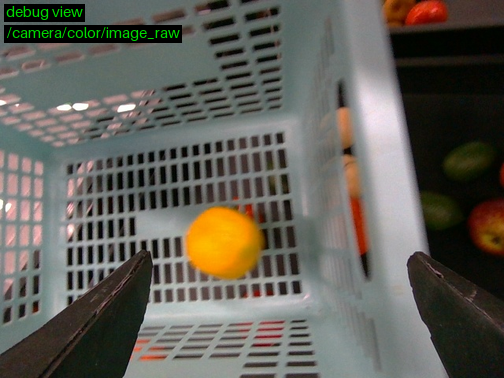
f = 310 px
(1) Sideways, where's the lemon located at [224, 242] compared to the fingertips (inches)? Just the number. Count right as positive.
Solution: -1.3
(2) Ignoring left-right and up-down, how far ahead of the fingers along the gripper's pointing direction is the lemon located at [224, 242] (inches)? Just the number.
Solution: 5.8
